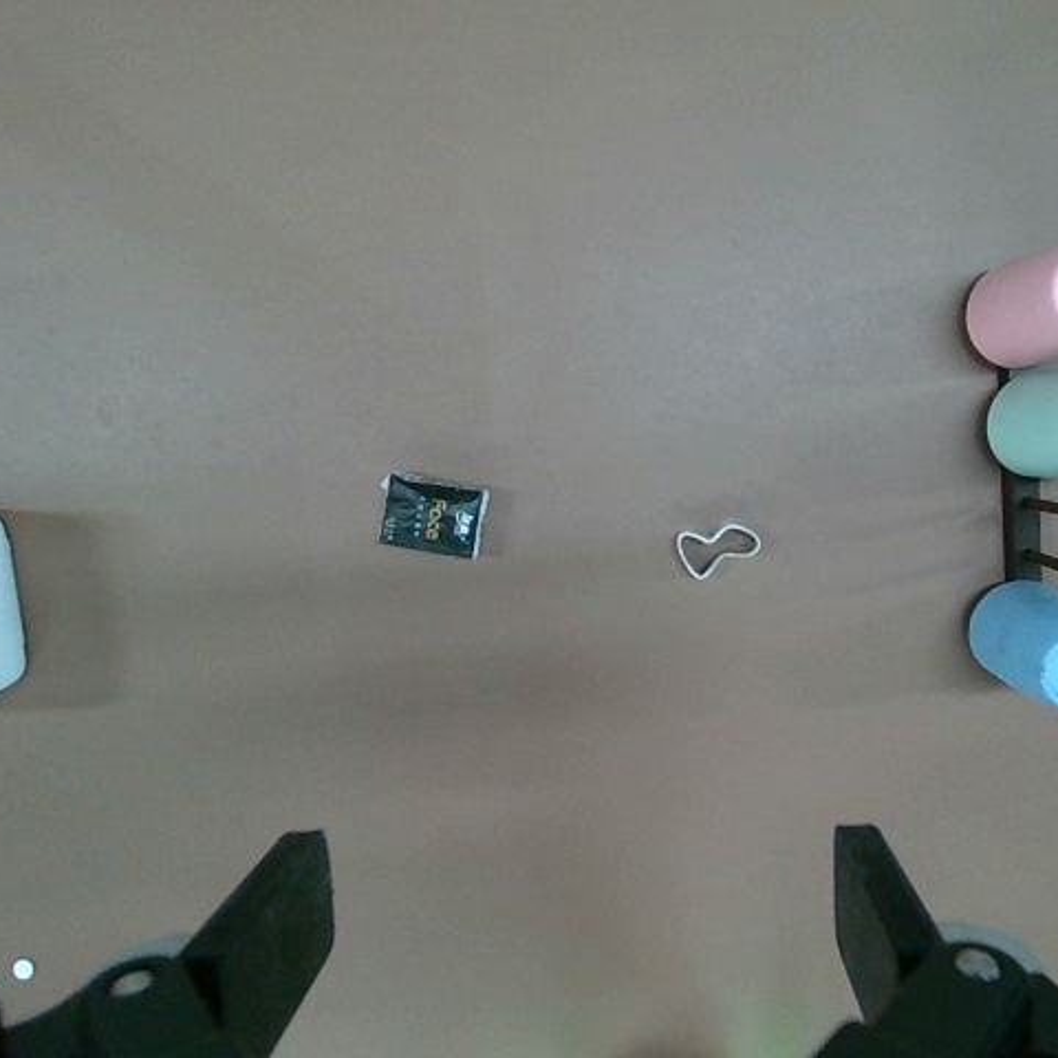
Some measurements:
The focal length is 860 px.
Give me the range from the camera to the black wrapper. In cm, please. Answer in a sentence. The camera is 65.1 cm from the black wrapper.
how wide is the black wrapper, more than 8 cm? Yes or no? No.
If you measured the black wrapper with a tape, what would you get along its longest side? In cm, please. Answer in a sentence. I'd guess 7.6 cm.
